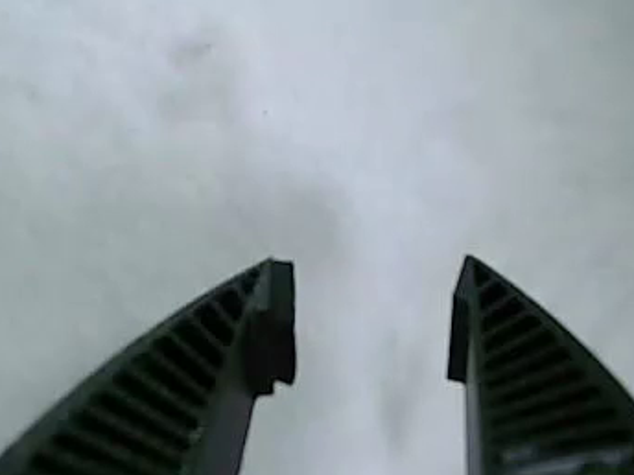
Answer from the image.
Q: Find the depth of pixel (599, 69). Measure in cm. Roughly is fine. Say it as you would aloud.
A: Sixteen centimetres
Q: Say how far pixel (172, 172) is from pixel (441, 126). Measure in cm. Roughly is fine. Say it as you would aloud.
A: Five centimetres
Q: What distance is there between pixel (588, 308) and pixel (340, 367)? Measure in cm. Roughly is fine. Say it as you would aloud.
A: Five centimetres
Q: Find the depth of pixel (441, 126). Measure in cm. Roughly is fine. Say it as you would aloud.
A: Sixteen centimetres
Q: Between pixel (599, 69) and pixel (115, 254), how far is it? Measure in cm. Roughly is fine. Say it as you would aloud.
A: Ten centimetres
Q: Depth reading at pixel (340, 367)? Measure in cm. Roughly is fine. Say it as you would aloud.
A: Fifteen centimetres
